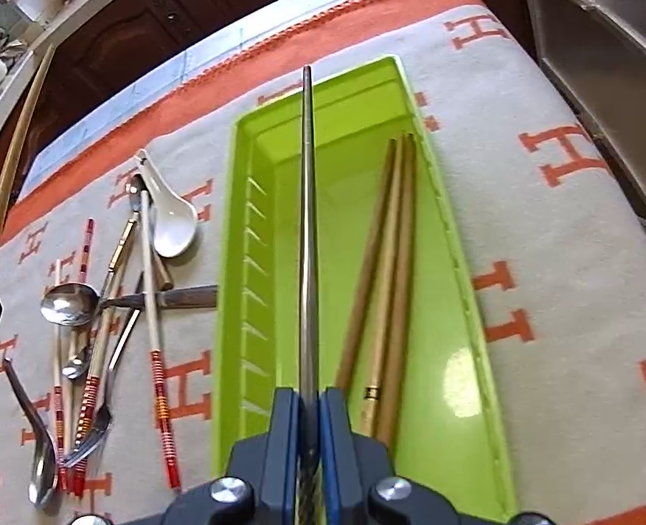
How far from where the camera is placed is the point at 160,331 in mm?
292

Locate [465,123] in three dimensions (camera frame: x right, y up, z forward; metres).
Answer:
(0.091, 0.088, 0.267)

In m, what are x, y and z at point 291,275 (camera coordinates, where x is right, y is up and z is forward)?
(-0.018, -0.007, 0.262)

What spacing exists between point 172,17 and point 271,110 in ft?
2.536

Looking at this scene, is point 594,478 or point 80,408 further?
point 80,408

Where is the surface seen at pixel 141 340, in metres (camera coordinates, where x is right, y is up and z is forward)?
(-0.127, -0.054, 0.296)

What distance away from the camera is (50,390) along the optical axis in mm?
318

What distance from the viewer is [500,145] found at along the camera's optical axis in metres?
0.248

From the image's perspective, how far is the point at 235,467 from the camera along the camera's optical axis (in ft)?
0.285

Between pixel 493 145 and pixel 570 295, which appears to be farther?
pixel 493 145

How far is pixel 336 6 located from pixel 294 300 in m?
0.342

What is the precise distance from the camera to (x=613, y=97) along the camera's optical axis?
69.9cm

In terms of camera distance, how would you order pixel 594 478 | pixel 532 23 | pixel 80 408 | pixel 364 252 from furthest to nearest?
pixel 532 23 → pixel 80 408 → pixel 364 252 → pixel 594 478

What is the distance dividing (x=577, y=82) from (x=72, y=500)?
1.106m

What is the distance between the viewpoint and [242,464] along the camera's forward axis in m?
0.088

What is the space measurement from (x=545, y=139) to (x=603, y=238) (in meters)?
0.074

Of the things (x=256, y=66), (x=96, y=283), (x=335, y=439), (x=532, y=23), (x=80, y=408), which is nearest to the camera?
(x=335, y=439)

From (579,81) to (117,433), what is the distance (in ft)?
3.399

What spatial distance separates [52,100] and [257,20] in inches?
26.28

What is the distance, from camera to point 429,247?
0.232 m

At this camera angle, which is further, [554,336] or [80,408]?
[80,408]

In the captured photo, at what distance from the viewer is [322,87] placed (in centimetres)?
27.6

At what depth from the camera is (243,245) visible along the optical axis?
0.246 metres
